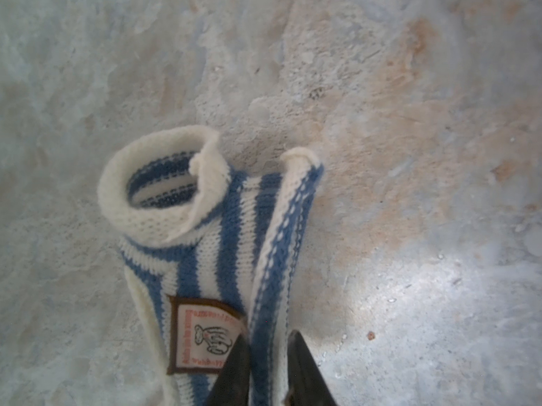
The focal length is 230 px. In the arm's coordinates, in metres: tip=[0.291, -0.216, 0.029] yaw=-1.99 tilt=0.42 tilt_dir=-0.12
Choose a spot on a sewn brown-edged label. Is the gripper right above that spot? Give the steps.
Sewn brown-edged label: pixel (203, 335)
Going straight down, the gripper lands at: (265, 345)
Error right in the picture ≈ -0.024 m
Error up in the picture ≈ 0.003 m
Picture right, in the arm's axes = (cos(yaw), sin(yaw)) = (cos(-1.99), sin(-1.99)) = (-0.407, -0.913)
Picture up, in the arm's axes = (-sin(yaw), cos(yaw)) = (0.913, -0.407)
Move = error right · picture right + error up · picture up = -0.024 · (-0.407, -0.913) + 0.003 · (0.913, -0.407) = (0.013, 0.021) m
Target = tip + move = (0.291, -0.216) + (0.013, 0.021) = (0.304, -0.195) m
Distance to move = √(0.013² + 0.021²) = 0.025 m
Lined up (within 0.02 m)? 0.025 ≥ 0.02, so no
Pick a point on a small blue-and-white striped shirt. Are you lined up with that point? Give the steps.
Small blue-and-white striped shirt: pixel (205, 240)
Going straight down, the gripper lands at: (265, 345)
Error right in the picture ≈ -0.023 m
Error up in the picture ≈ 0.040 m
Picture right, in the arm's axes = (cos(yaw), sin(yaw)) = (cos(-1.99), sin(-1.99)) = (-0.407, -0.913)
Picture up, in the arm's axes = (-sin(yaw), cos(yaw)) = (0.913, -0.407)
Move = error right · picture right + error up · picture up = -0.023 · (-0.407, -0.913) + 0.040 · (0.913, -0.407) = (0.046, 0.005) m
Target = tip + move = (0.291, -0.216) + (0.046, 0.005) = (0.337, -0.211) m
Distance to move = √(0.046² + 0.005²) = 0.046 m
Lined up (within 0.02 m)? 0.046 ≥ 0.02, so no
